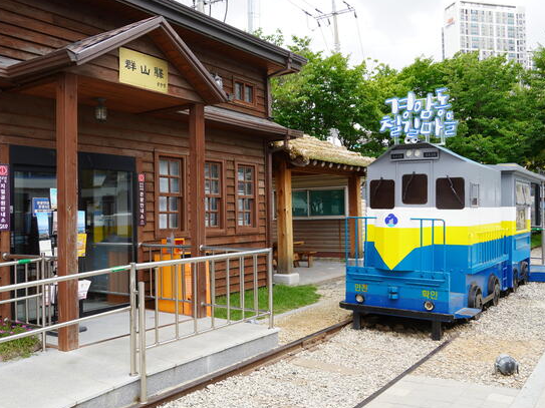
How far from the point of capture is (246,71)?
10553mm

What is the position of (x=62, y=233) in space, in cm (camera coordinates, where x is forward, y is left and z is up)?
(515, 213, -30)

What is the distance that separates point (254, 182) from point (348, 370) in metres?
5.60

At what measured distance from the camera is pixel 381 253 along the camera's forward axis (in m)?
7.38

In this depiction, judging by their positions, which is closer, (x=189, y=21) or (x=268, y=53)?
(x=189, y=21)

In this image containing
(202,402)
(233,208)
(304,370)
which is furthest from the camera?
(233,208)

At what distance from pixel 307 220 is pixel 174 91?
1186 centimetres

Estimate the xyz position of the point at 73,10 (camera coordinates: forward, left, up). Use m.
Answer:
(7.13, 2.80, 2.73)

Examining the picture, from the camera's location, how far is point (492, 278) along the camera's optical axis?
8.93 meters

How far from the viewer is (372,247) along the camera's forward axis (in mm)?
7610

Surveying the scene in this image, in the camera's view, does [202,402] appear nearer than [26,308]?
Yes

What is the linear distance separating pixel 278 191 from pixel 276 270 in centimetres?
201

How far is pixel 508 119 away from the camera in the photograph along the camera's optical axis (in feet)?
70.2

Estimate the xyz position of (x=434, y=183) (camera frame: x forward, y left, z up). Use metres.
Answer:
(7.36, -2.35, 0.29)

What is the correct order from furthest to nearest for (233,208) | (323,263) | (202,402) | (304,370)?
1. (323,263)
2. (233,208)
3. (304,370)
4. (202,402)

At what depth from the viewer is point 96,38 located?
547 cm

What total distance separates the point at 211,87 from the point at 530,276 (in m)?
9.49

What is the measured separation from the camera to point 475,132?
72.0 ft

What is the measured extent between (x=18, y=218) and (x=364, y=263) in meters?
4.87

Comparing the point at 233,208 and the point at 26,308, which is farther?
the point at 233,208

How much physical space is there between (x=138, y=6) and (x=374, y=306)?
563 cm

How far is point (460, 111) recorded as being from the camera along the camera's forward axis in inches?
880

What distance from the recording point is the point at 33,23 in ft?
21.7
